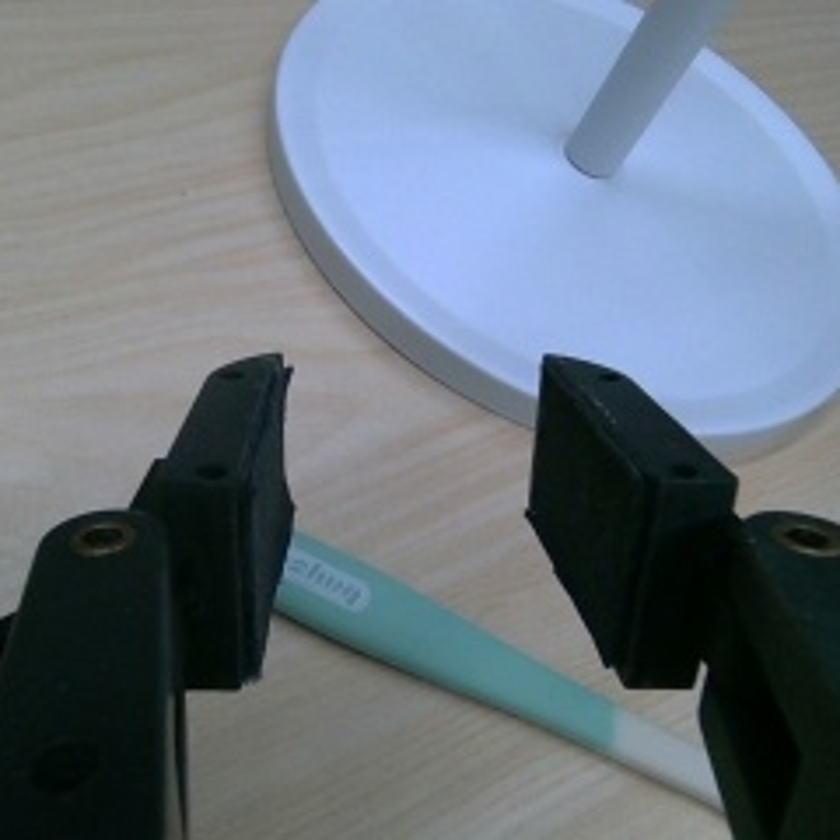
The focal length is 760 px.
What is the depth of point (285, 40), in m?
0.257
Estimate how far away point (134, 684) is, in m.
0.057
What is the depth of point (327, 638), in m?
0.158
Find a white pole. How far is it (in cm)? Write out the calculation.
Location: (628, 117)
Endpoints: (621, 60), (667, 92)
Size in pixels = sqrt((667 - 621)^2 + (92 - 60)^2) = 56 px
Real size: about 1.6 cm
Distance from the camera = focal length * real size / size in pixels = 760 * 1.6 / 56 = 21.7 cm
